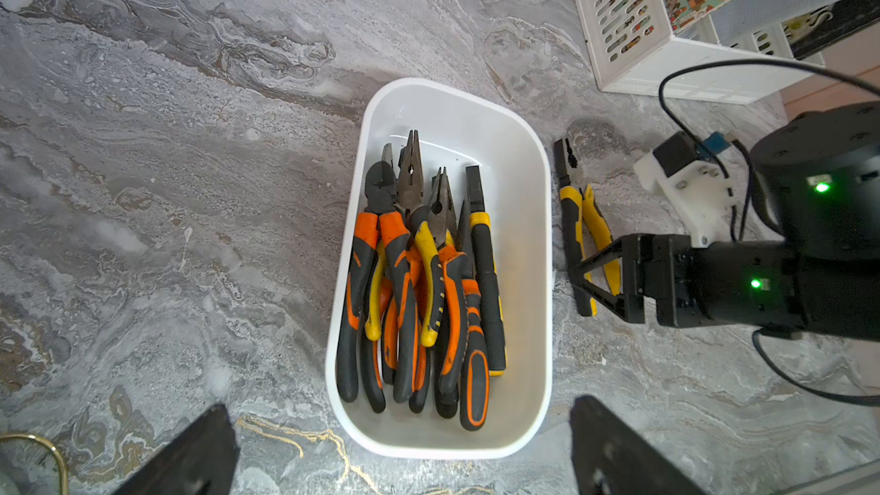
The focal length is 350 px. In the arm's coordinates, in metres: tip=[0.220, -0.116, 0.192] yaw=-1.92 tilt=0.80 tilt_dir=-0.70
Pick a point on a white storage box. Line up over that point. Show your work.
White storage box: at (471, 131)
Going straight down, the gripper lands at: (335, 365)
Gap right in the picture ≈ 0.114 m
Gap up in the picture ≈ 0.174 m
Picture right, in the arm's axes = (cos(yaw), sin(yaw)) = (cos(-1.92), sin(-1.92)) = (-0.342, -0.940)
Picture up, in the arm's axes = (-sin(yaw), cos(yaw)) = (0.940, -0.342)
Move = gap right × picture right + gap up × picture up = 0.114 × (-0.342, -0.940) + 0.174 × (0.940, -0.342) = (0.125, -0.167) m
Goal = tip + move = (0.220, -0.116) + (0.125, -0.167) = (0.345, -0.283) m
Length of the move = √(0.125² + (-0.167)²) = 0.209 m
Lined up already (within 0.02 m)? 0.209 ≥ 0.02, so no
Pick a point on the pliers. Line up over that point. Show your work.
Pliers: at (581, 210)
Going straight down, the gripper lands at: (335, 365)
Gap right in the picture ≈ 0.264 m
Gap up in the picture ≈ 0.127 m
Picture right, in the arm's axes = (cos(yaw), sin(yaw)) = (cos(-1.92), sin(-1.92)) = (-0.342, -0.940)
Picture up, in the arm's axes = (-sin(yaw), cos(yaw)) = (0.940, -0.342)
Move = gap right × picture right + gap up × picture up = 0.264 × (-0.342, -0.940) + 0.127 × (0.940, -0.342) = (0.029, -0.292) m
Goal = tip + move = (0.220, -0.116) + (0.029, -0.292) = (0.249, -0.408) m
Length of the move = √(0.029² + (-0.292)²) = 0.293 m
Lined up already (within 0.02 m)? 0.293 ≥ 0.02, so no
